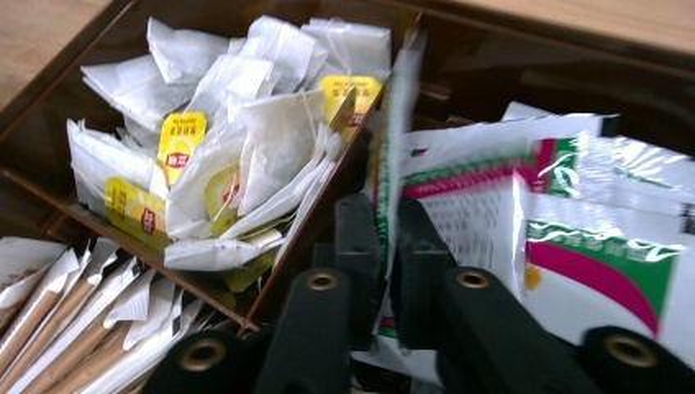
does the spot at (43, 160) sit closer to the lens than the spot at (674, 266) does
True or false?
False
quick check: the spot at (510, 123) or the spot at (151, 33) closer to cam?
spot at (510, 123)
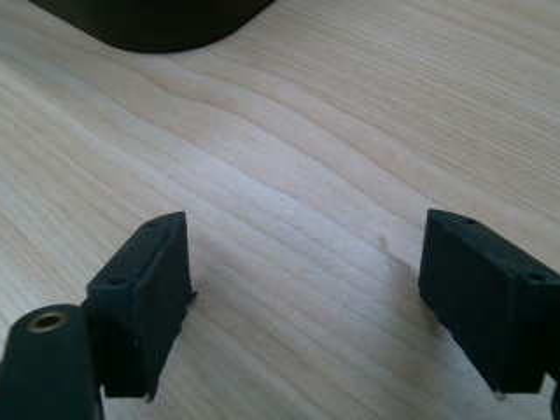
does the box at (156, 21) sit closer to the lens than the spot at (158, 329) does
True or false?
False
